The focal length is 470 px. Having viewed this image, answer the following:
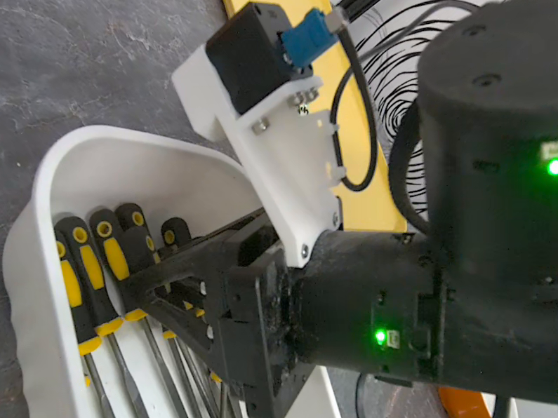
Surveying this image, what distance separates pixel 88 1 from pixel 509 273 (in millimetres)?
331

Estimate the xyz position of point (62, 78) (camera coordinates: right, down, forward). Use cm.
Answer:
(-13.9, -7.6, 29.6)

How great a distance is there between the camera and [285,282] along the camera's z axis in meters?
0.192

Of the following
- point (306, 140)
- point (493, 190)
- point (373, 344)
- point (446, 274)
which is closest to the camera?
point (493, 190)

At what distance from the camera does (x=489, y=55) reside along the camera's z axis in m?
0.126

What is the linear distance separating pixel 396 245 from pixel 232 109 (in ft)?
0.265

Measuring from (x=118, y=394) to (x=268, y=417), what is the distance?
96 millimetres

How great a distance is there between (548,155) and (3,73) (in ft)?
0.888

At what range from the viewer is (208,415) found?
0.274 m

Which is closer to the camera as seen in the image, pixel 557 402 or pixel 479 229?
pixel 479 229

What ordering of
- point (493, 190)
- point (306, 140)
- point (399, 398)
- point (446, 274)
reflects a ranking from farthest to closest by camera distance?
point (399, 398) → point (306, 140) → point (446, 274) → point (493, 190)

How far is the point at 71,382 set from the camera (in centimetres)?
15.4

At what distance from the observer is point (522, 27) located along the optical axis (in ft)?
0.432

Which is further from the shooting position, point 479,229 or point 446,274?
point 446,274

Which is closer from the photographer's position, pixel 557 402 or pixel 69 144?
pixel 557 402

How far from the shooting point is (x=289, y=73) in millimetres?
184

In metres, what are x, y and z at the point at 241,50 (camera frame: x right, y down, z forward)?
(-0.015, -0.055, 0.184)

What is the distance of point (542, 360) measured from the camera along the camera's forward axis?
15.4 centimetres

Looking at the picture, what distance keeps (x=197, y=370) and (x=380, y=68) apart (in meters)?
0.709

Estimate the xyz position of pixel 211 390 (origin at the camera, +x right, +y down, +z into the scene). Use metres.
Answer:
(-0.043, 0.108, 0.282)

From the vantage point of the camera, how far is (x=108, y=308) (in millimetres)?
236

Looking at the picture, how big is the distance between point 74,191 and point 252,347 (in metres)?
0.124

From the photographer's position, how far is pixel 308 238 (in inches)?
7.71
